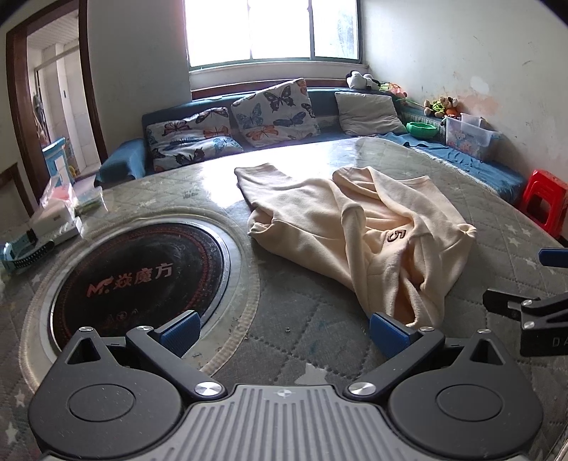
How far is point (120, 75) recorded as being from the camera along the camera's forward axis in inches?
54.31

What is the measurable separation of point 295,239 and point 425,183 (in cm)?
25.9

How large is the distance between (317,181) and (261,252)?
4.93 inches

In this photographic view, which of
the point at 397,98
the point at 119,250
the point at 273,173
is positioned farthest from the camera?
the point at 397,98

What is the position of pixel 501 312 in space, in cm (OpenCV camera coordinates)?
(15.1, 4.4, 13.6)

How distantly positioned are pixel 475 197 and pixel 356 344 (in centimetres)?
37.2

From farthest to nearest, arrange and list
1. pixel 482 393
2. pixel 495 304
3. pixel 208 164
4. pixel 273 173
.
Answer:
pixel 208 164 > pixel 273 173 > pixel 495 304 > pixel 482 393

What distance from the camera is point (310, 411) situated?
55mm

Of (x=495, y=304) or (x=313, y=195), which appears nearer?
(x=495, y=304)

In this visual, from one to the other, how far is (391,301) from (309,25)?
330.0cm

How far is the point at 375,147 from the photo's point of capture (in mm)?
573

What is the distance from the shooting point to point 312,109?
188.4 centimetres

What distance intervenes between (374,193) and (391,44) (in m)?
2.968

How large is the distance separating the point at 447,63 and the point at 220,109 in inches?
80.03

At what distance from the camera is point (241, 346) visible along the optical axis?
7.48 inches

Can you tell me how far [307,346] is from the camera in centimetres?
18.7

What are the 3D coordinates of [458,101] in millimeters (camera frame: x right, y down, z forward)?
(1518, -1314, 1691)

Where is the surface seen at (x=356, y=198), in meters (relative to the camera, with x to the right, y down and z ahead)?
(0.096, -0.071, 0.351)

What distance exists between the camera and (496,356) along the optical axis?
0.207 feet

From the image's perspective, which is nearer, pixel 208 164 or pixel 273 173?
pixel 273 173

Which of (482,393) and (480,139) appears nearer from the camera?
(482,393)

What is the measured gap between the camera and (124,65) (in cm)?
134.8

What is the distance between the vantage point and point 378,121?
78.26 inches
